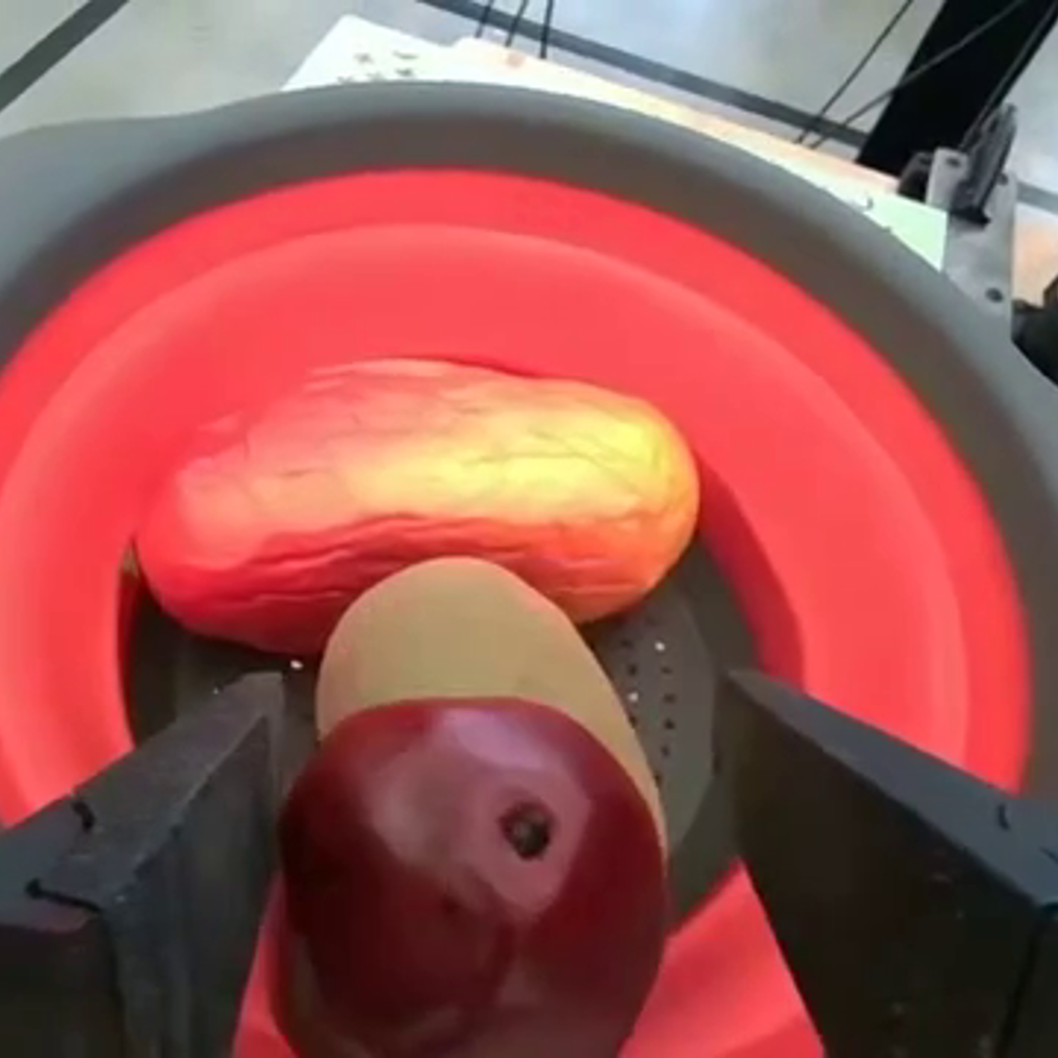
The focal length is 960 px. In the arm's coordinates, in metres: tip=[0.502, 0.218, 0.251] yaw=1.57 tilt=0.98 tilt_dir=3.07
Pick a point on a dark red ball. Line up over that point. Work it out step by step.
Dark red ball: at (471, 880)
Going straight down, the gripper lands at: (495, 704)
Gap right in the image ≈ -0.005 m
Gap up in the image ≈ -0.022 m
Image right, in the arm's axes = (cos(yaw), sin(yaw)) = (cos(1.57), sin(1.57)) = (0.001, 1.000)
Image up, in the arm's axes = (-sin(yaw), cos(yaw)) = (-1.000, 0.001)
Move = gap right * image right + gap up * image up = -0.005 * (0.001, 1.000) + (-0.022) * (-1.000, 0.001) = (0.022, -0.005) m
Goal = tip + move = (0.502, 0.218) + (0.022, -0.005) = (0.524, 0.213) m
Length of the move = sqrt(0.022^2 + (-0.005)^2) = 0.023 m
Already lined up (within 0.02 m)? 0.023 >= 0.02, so no
